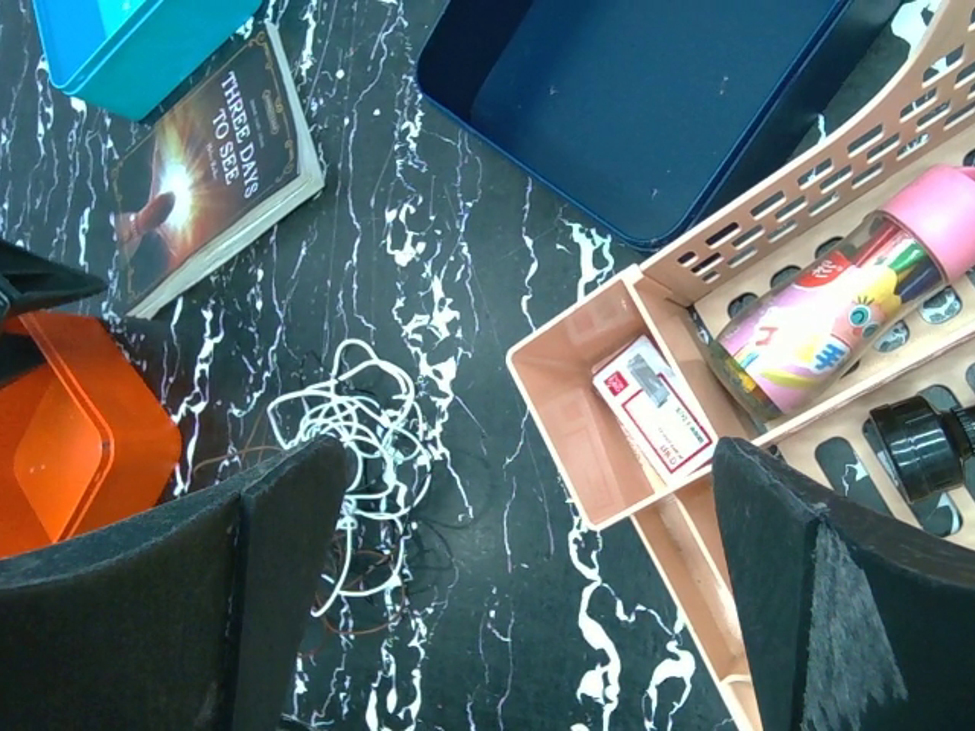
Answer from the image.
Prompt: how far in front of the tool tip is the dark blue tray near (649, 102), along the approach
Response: 25.5 centimeters from the fingertips.

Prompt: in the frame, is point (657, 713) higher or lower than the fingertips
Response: In the frame, point (657, 713) appears lower than the fingertips.

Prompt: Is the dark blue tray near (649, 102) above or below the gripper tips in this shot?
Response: In the shot, the dark blue tray near (649, 102) is above the gripper tips.

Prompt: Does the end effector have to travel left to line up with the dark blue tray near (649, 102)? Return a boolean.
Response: false

